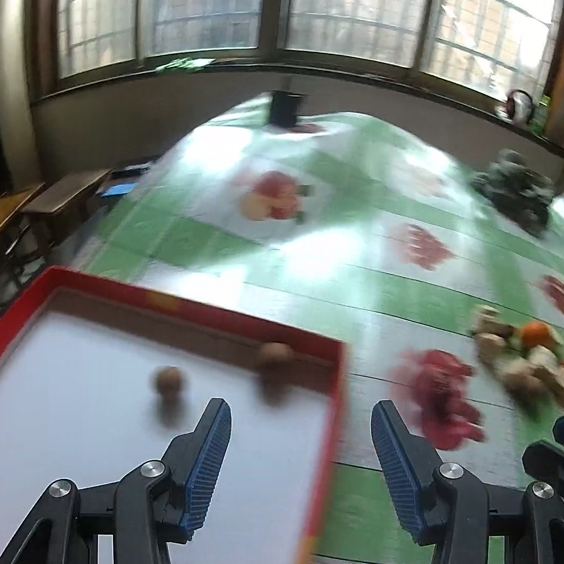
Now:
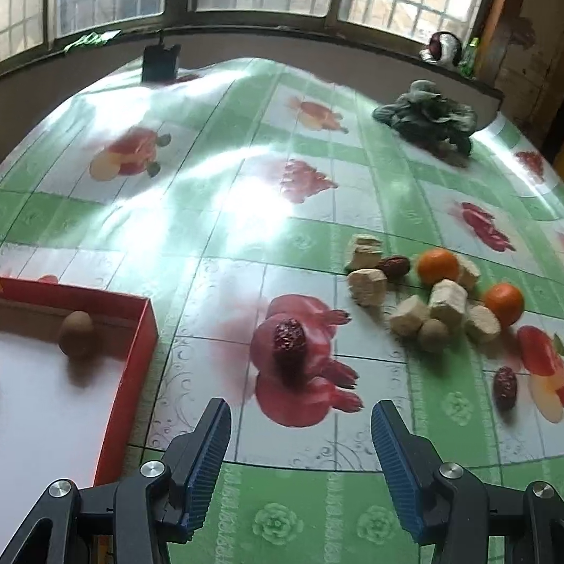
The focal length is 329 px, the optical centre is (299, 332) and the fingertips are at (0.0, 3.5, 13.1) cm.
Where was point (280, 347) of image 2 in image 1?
[436, 390]
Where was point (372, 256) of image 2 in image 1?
[494, 325]
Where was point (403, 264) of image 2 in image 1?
[509, 331]
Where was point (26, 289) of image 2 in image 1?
[206, 313]
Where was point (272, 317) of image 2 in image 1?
[423, 366]
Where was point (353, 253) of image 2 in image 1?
[478, 320]
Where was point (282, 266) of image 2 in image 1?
[424, 325]
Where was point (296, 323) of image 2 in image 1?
[447, 373]
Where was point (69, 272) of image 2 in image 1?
[239, 303]
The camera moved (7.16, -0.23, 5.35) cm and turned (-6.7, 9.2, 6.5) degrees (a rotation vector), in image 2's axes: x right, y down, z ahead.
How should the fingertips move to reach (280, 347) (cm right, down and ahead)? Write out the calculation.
Same point in image 1: (436, 390)
Lens distortion: too large to triangulate
Estimated depth ~ 16.8 cm
Right of the camera = (x - centre x) * depth / focal length = (280 - 299) * 16.8 / 329 = -1.0 cm
Down from the camera = (y - centre y) * depth / focal length = (347 - 332) * 16.8 / 329 = 0.8 cm
Offset = (right, down, depth) - fingertips = (-1.0, 0.8, 16.8) - (0.0, 3.5, 13.1) = (-1.0, -2.7, 3.7) cm
Would the fingertips close on that exact spot? no
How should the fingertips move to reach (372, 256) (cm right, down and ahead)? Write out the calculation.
Same point in image 1: (494, 325)
Lens distortion: too large to triangulate
Estimated depth ~ 21.1 cm
Right of the camera ~ 4.8 cm
Down from the camera ~ -5.0 cm
Offset = (right, down, depth) - fingertips = (4.8, -5.0, 21.1) - (0.0, 3.5, 13.1) = (4.8, -8.5, 8.0) cm
Would the fingertips close on that exact spot? no
